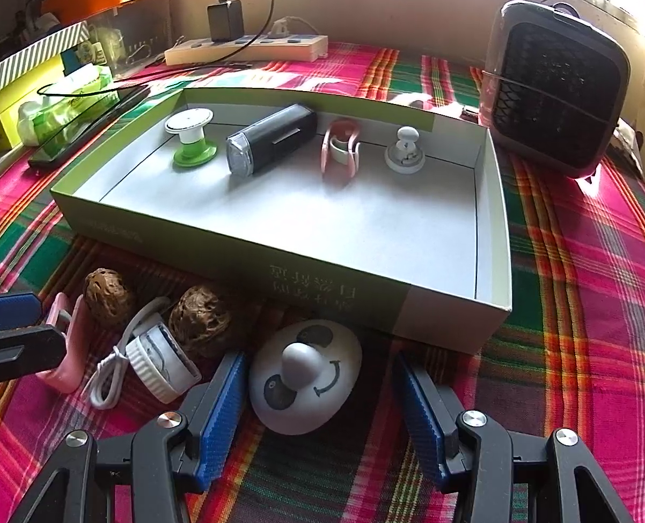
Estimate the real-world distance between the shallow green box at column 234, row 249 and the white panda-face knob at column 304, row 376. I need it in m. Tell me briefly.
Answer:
About 0.053 m apart.
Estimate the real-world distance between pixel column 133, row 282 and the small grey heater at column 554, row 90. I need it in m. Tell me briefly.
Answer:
About 0.297 m apart.
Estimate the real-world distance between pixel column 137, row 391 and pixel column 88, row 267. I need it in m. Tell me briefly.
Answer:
About 0.087 m apart.
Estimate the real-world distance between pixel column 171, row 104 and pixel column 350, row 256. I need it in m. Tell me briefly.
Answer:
About 0.195 m apart.
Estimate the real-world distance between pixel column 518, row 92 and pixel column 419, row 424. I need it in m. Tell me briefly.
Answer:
About 0.235 m apart.
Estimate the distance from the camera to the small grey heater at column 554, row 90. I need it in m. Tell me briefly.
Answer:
About 0.171 m.
